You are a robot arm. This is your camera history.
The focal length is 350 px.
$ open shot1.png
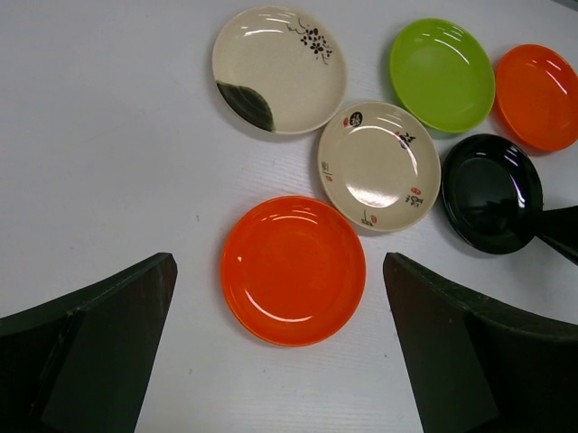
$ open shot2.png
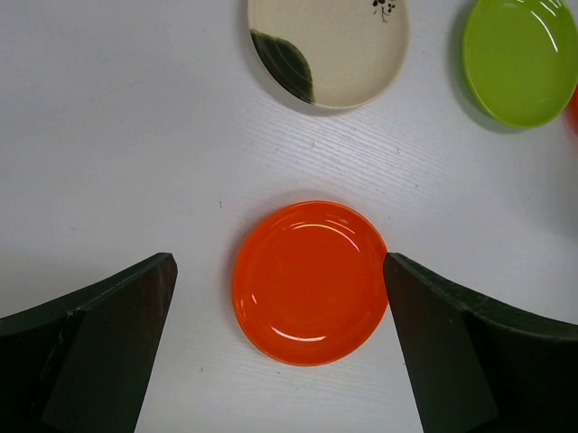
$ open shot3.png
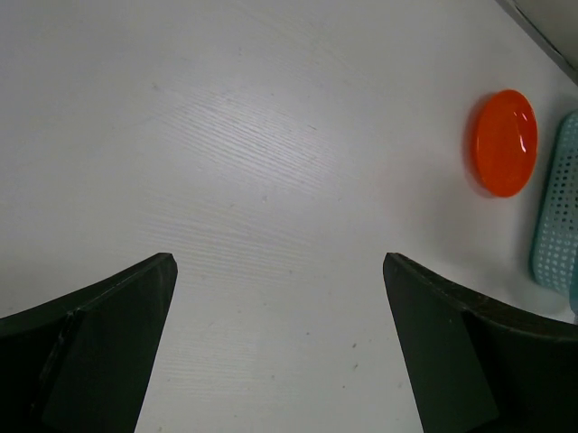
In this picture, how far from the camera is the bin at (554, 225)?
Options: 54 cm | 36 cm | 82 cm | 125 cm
54 cm
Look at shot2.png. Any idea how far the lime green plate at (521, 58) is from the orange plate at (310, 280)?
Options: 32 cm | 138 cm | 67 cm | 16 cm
32 cm
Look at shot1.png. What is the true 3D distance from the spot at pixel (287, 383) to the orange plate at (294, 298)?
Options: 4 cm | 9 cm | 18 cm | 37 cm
9 cm
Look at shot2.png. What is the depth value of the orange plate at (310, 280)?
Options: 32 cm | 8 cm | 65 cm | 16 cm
32 cm
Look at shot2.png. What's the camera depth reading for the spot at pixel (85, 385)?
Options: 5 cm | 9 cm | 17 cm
9 cm
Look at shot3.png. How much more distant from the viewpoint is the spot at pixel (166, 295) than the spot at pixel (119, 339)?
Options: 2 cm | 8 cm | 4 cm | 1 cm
4 cm
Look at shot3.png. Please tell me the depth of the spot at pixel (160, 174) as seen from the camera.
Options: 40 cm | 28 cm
28 cm
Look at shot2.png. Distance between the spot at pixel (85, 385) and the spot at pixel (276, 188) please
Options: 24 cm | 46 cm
24 cm
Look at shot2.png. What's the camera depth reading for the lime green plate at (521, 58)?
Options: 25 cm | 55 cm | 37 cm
37 cm
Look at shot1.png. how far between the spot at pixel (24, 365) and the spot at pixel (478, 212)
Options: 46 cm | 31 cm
46 cm
